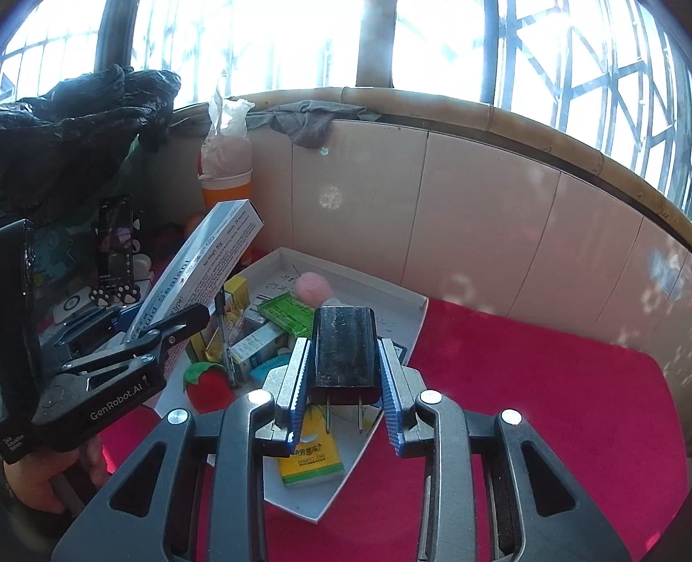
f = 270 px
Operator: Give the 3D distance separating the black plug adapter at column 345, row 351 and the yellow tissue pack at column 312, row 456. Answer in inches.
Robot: 5.6 inches
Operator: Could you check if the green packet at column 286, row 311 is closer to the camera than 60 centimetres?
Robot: yes
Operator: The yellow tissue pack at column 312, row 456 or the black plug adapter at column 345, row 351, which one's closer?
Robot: the black plug adapter
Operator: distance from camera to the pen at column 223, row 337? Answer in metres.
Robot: 0.263 metres
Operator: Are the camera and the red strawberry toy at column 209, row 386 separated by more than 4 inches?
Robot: yes
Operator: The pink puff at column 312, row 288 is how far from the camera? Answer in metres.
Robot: 0.319 metres
